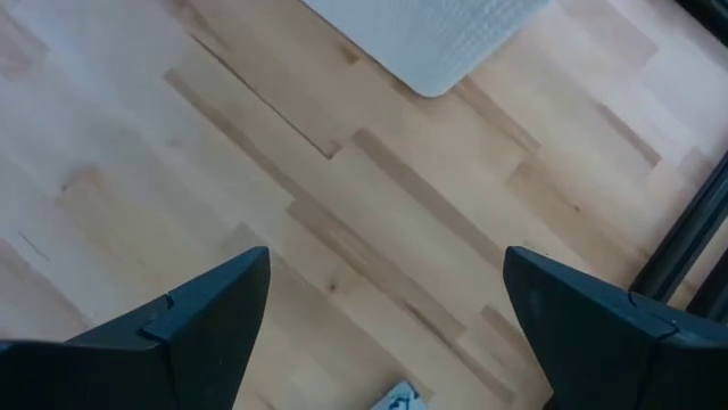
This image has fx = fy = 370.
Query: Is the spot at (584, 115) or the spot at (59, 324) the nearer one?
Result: the spot at (59, 324)
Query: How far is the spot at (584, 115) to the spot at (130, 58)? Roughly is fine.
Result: ~16 inches
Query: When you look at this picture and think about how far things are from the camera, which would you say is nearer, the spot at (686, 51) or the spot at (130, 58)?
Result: the spot at (130, 58)
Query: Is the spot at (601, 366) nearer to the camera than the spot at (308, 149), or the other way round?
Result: the spot at (601, 366)
